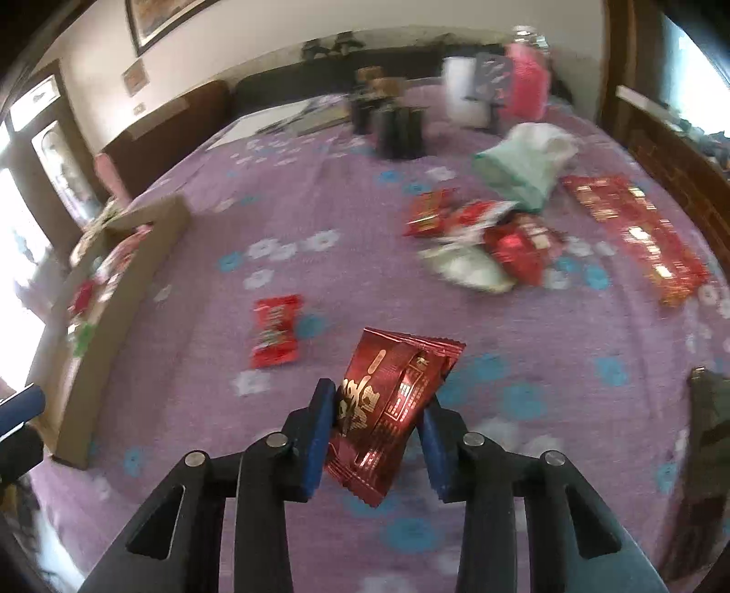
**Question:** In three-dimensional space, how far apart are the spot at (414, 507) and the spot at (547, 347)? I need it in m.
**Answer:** Straight line: 0.109m.

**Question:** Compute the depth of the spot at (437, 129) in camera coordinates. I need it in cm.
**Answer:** 30.3cm from the camera.

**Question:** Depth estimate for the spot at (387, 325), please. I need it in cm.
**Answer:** 15.6cm or so.

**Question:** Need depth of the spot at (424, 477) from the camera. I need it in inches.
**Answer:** Looks like 4.3in.

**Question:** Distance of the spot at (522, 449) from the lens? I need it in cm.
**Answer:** 10.7cm.

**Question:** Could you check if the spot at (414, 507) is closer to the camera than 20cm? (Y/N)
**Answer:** Y

